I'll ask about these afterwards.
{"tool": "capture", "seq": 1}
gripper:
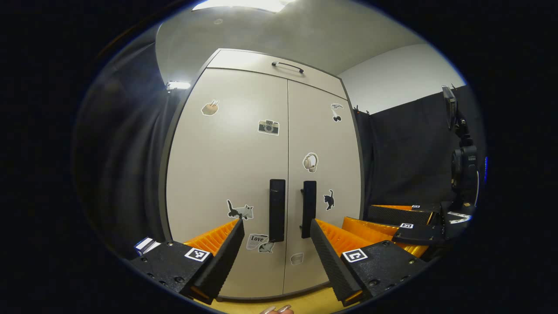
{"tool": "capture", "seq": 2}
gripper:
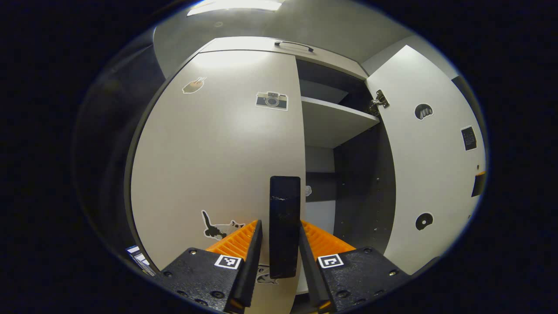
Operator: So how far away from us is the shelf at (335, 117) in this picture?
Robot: Looks like 304 millimetres.
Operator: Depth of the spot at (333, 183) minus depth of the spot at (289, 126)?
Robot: That's about 323 millimetres.
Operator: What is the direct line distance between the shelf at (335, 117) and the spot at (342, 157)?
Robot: roughly 222 millimetres
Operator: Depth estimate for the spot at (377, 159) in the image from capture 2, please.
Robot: Approximately 298 millimetres.
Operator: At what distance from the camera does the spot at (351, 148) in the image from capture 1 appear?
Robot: That's 383 millimetres.
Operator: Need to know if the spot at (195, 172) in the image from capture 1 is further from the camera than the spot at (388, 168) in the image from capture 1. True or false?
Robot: False.
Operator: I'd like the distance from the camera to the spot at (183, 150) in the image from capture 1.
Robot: Close to 226 millimetres.
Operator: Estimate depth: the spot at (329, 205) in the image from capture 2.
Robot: Looks like 486 millimetres.
